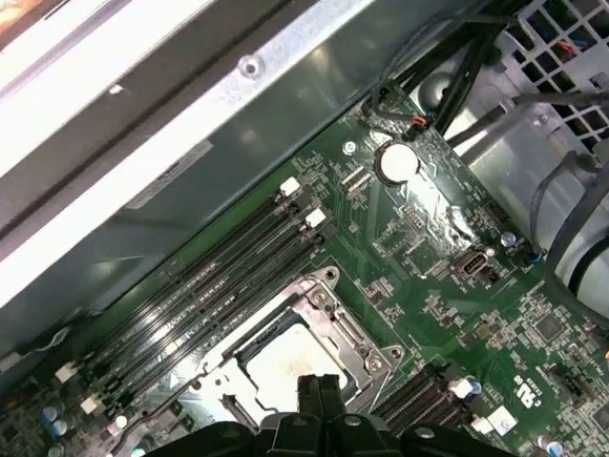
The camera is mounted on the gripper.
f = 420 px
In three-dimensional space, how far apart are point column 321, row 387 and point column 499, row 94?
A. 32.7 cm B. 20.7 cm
B
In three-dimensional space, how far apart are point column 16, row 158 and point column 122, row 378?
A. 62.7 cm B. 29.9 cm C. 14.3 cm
C
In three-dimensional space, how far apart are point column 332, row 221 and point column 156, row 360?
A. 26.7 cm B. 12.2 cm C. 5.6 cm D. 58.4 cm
B
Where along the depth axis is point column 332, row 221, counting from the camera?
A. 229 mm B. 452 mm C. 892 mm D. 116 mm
A
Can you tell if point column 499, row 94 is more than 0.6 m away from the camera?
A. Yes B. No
B
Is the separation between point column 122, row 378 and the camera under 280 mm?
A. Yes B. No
A
